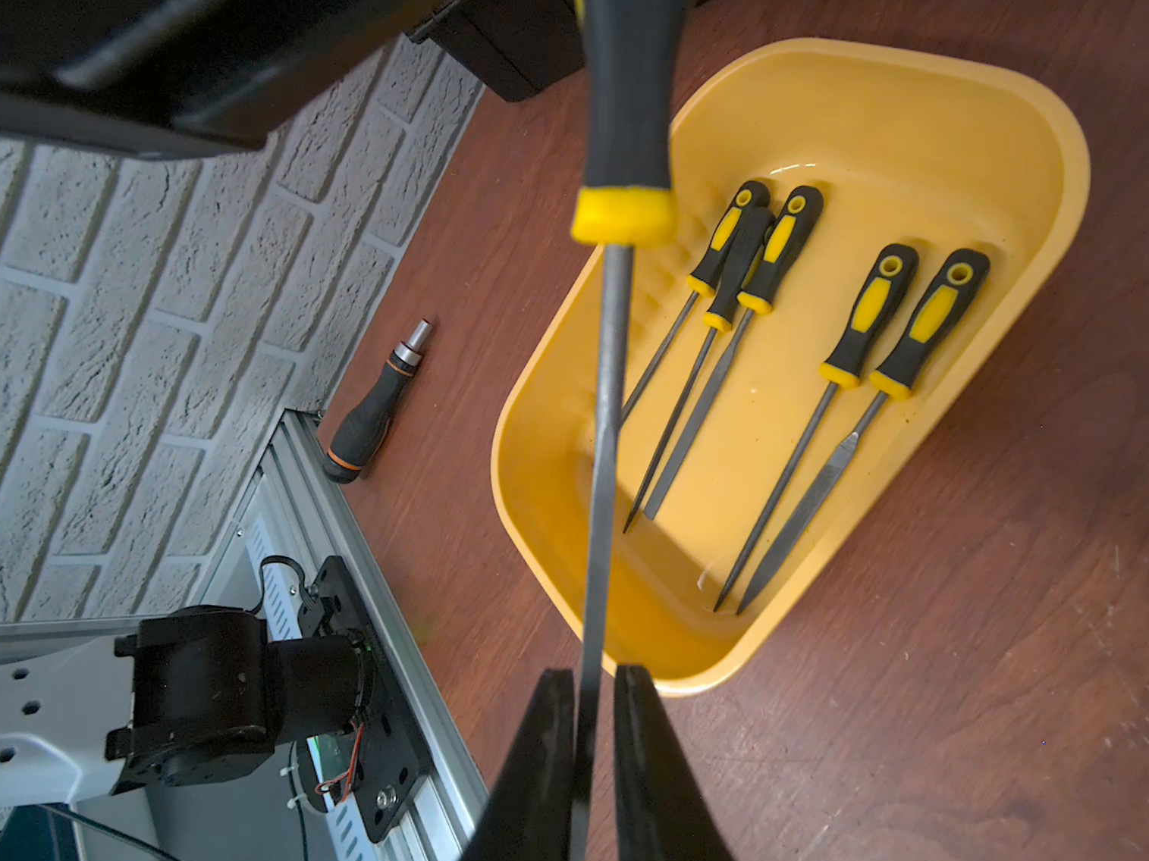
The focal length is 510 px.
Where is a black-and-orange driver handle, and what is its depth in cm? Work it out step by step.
Location: (360, 434)
Edge pixels: (333, 479), (428, 322)
Size in pixels = √((428 − 333)² + (479 − 322)²) = 184 px
Real size ≈ 14.9 cm
Depth = focal length × real size / size in pixels = 510 × 14.9 / 184 = 41.3 cm
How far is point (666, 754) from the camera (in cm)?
7.0
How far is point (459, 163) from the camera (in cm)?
48.1
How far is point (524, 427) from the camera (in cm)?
28.0
